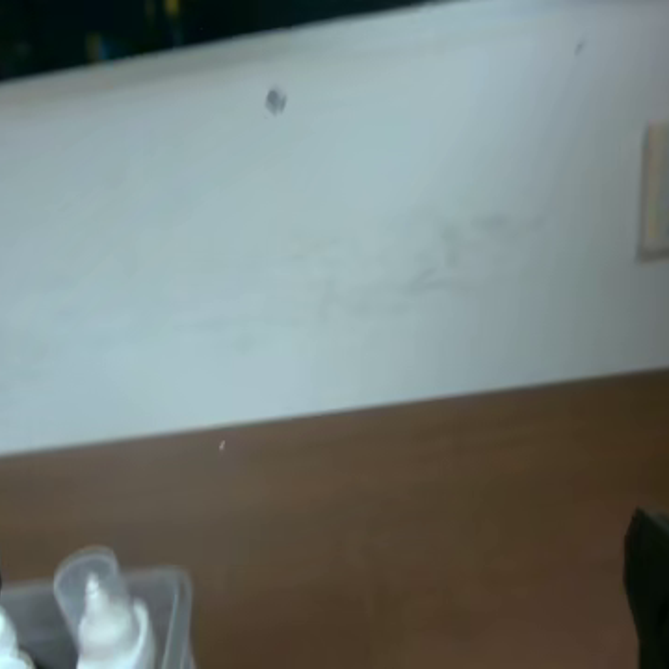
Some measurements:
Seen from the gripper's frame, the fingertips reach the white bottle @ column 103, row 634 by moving 9 cm left, 17 cm down and 12 cm forward.
